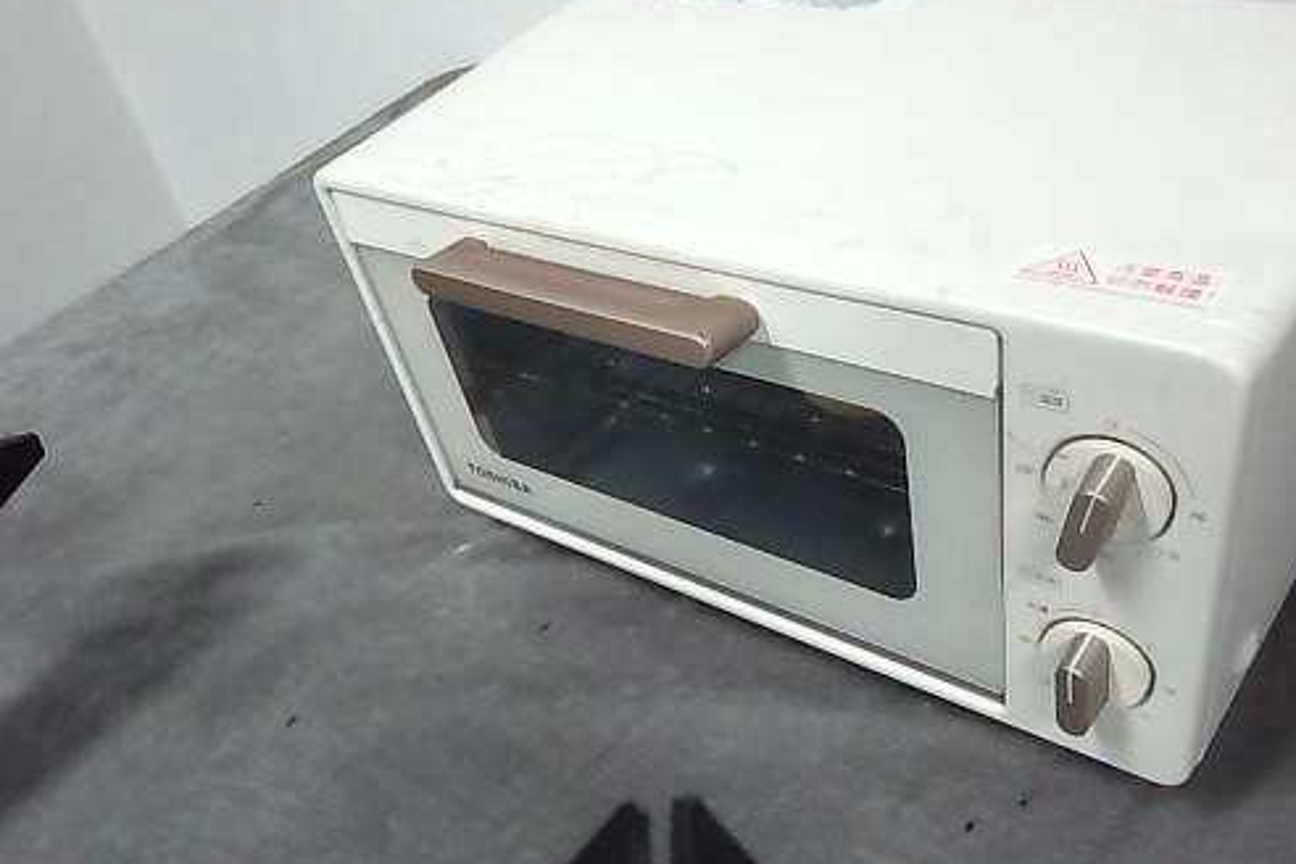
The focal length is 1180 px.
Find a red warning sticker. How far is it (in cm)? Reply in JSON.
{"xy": [1081, 267], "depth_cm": 32.8}
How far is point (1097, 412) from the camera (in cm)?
32.1
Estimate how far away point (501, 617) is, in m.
0.566
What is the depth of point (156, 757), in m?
0.545
